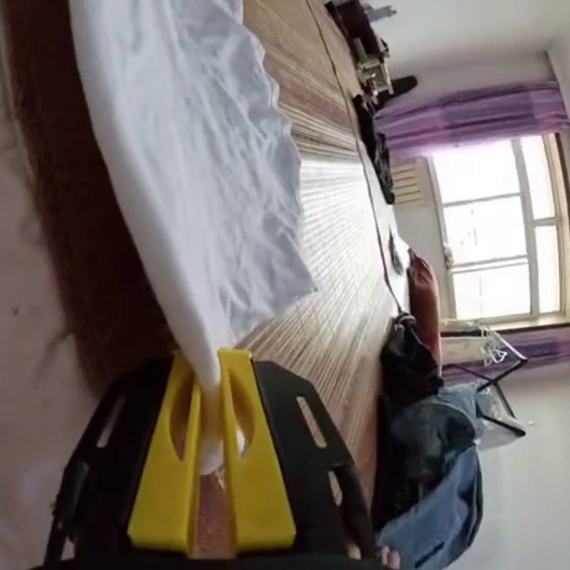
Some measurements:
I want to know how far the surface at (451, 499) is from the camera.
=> Approximately 918 mm
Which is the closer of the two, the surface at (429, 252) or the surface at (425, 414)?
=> The surface at (425, 414)
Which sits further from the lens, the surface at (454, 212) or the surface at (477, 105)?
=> The surface at (454, 212)
